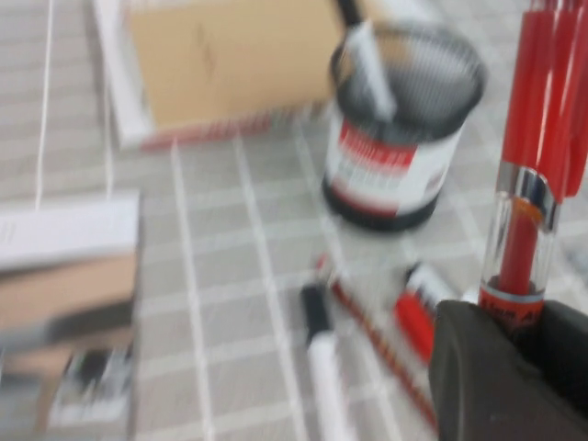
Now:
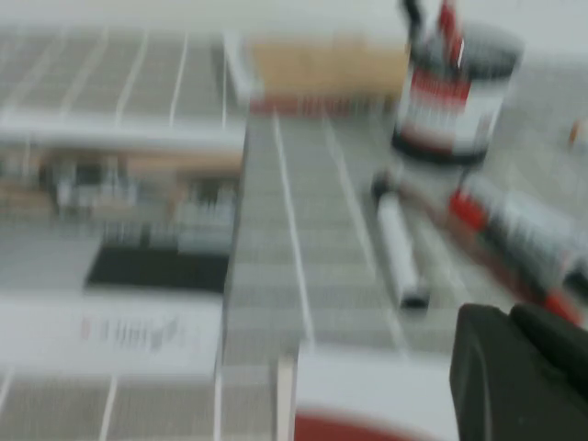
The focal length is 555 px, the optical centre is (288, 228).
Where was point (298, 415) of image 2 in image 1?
out of view
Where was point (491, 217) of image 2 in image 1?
hidden
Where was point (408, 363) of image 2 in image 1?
out of view
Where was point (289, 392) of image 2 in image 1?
out of view
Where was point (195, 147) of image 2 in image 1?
[72, 257]
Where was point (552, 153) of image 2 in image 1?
hidden
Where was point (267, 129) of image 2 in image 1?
[166, 198]
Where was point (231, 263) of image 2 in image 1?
out of view
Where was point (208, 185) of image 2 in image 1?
[92, 337]
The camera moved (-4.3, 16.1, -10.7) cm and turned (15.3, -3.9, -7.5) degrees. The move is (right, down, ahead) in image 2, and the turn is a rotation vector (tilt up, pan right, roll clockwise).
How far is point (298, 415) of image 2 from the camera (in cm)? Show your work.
In image 1: out of view, so can't triangulate
Estimated depth ~ 24.7 cm
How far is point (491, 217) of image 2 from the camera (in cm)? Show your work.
In image 1: hidden, so can't triangulate
Estimated depth ~ 38.4 cm
